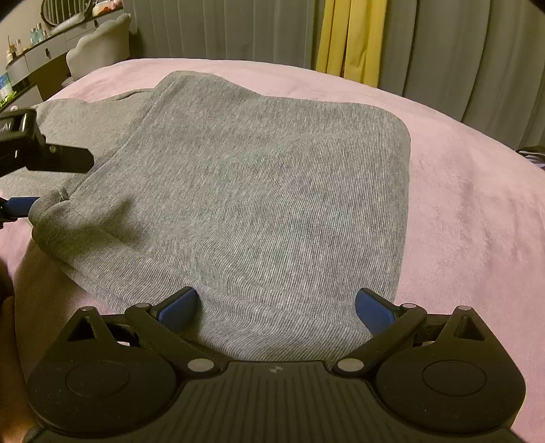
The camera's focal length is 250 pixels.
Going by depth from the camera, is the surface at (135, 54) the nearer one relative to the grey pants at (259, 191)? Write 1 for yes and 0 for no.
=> 0
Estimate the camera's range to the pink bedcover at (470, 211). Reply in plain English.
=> In camera coordinates, the pink bedcover at (470, 211) has a depth of 19.7 cm.
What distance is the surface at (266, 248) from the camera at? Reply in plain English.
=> The surface at (266, 248) lies at roughly 16.4 cm from the camera.
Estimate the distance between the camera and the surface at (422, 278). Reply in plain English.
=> From the viewpoint of this photo, the surface at (422, 278) is 16.7 cm away.
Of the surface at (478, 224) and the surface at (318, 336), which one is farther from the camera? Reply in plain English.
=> From the camera's viewpoint, the farther of the surface at (318, 336) and the surface at (478, 224) is the surface at (478, 224).
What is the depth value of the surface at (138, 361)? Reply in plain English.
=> The z-distance from the camera to the surface at (138, 361) is 5.2 cm.
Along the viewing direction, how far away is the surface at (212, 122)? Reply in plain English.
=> From the lens, the surface at (212, 122) is about 24.5 cm away.
